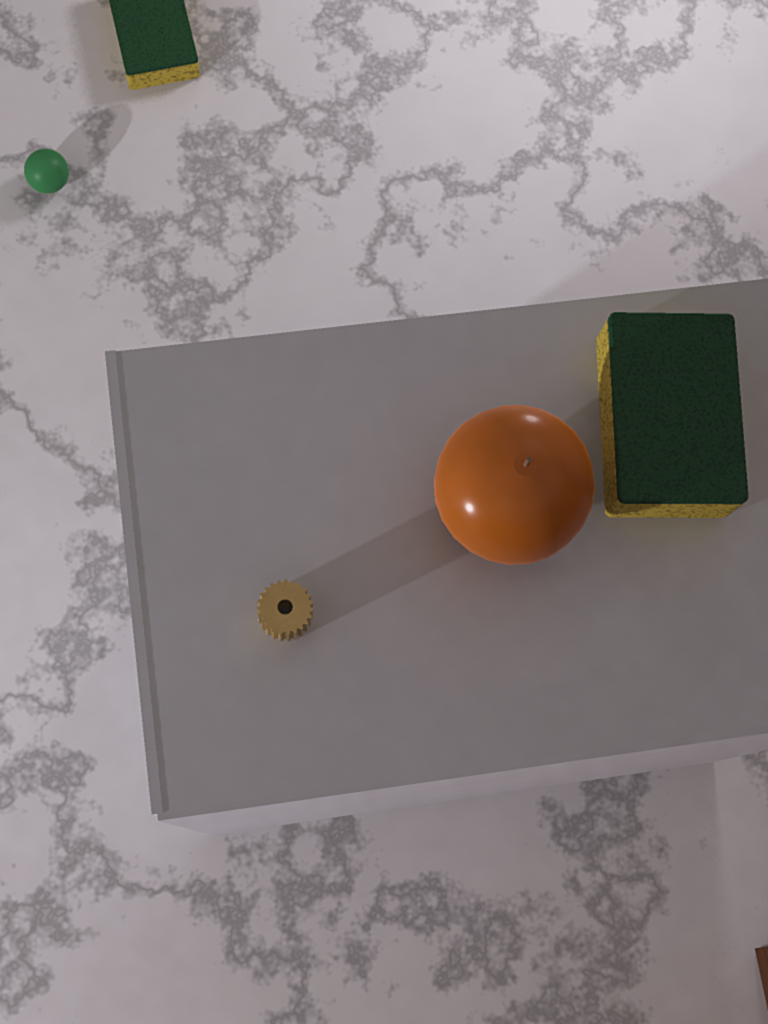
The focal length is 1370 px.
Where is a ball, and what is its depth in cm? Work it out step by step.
Location: (46, 171)
Opposite edges: (24, 171), (68, 171)
Span in pixels = 68 - 24 = 44 px
True span ≈ 3.8 cm
Distance from the camera = focal length × true span / span in pixels = 1370 × 3.8 / 44 = 118.3 cm
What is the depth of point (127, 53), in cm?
126.4
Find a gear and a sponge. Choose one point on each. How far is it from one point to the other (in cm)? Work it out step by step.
Gear: pixel (285, 599), depth ≈ 70.2 cm
Sponge: pixel (671, 415), depth ≈ 72.4 cm
Gap across the image ≈ 22.4 cm
Depth gap = 72.4 - 70.2 = 2.2 cm
Total distance = √(gap across the image² + depth gap²) = √(22.4² + 2.2²) = 22.5 cm
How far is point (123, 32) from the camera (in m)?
1.269
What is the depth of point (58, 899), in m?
1.109
